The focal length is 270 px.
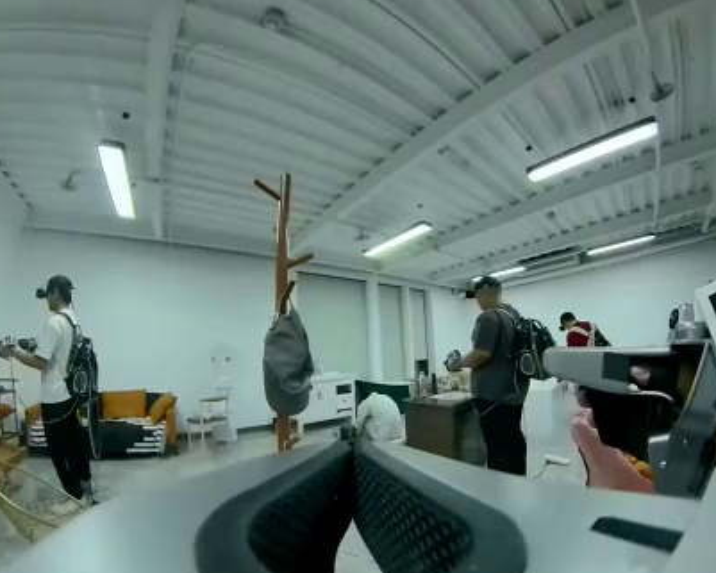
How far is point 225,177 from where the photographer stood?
341.2 centimetres

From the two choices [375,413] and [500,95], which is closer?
[500,95]

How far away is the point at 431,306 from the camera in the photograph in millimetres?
7147

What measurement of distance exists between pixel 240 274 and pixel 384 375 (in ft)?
14.046

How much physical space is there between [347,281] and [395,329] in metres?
1.835

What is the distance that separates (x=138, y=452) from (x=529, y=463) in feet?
17.929

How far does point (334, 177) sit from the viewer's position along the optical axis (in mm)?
3712

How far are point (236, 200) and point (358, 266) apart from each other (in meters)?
3.416

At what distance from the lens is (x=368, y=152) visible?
324.2 cm

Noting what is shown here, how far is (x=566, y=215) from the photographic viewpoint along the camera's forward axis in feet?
15.312

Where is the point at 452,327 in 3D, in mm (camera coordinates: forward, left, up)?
(7200, -2636, -1118)

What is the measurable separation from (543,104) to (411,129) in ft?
4.983

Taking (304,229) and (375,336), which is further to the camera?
(375,336)

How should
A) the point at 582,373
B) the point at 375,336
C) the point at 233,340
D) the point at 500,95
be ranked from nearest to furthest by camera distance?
the point at 582,373, the point at 500,95, the point at 233,340, the point at 375,336

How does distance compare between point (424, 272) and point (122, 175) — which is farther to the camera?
point (424, 272)

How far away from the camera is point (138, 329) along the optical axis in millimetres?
3949

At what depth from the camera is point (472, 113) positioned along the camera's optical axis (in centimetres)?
229.5

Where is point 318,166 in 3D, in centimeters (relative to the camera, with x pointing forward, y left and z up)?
(345.6, 51.5, 160.2)

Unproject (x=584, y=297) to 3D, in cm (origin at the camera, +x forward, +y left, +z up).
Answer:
(582.5, -588.1, -15.8)

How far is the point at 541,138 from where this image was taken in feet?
9.384

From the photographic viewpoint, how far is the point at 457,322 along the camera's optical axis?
7305mm

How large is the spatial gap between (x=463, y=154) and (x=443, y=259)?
3.807 metres

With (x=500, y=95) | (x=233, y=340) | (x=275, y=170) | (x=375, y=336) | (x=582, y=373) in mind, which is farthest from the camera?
(x=375, y=336)
